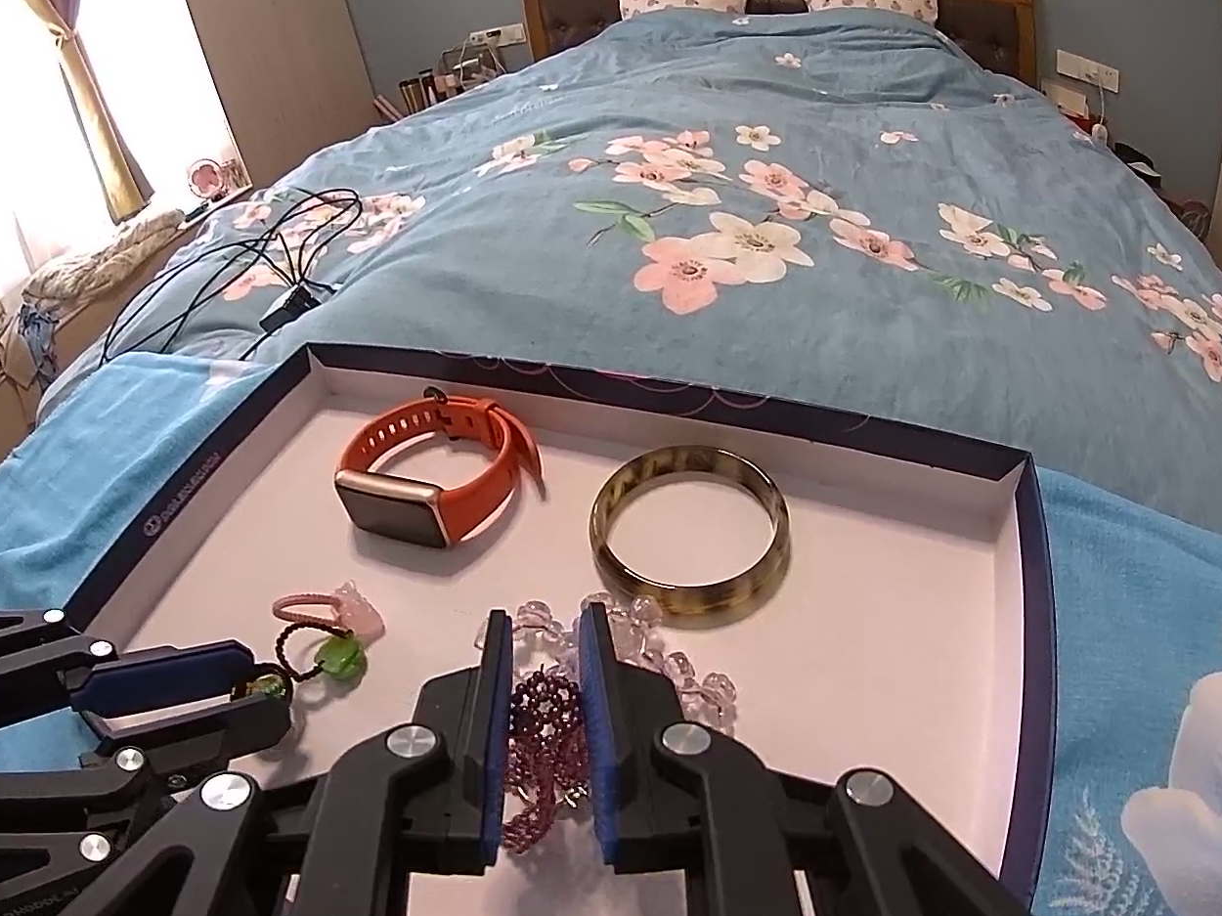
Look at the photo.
Q: Between the orange-strapped watch near [414, 511] and the blue floral bedspread near [805, 207], what's the distance?
A. 102.6 cm
B. 11.8 cm
C. 24.3 cm
D. 49.9 cm
A: D.
Q: whats closer to the camera the blue floral bedspread near [805, 207] or the orange-strapped watch near [414, 511]
A. the orange-strapped watch
B. the blue floral bedspread
A: A.
Q: Does a 20 cm opening suffice to grasp the orange-strapped watch near [414, 511] across its width?
A. Yes
B. No
A: A.
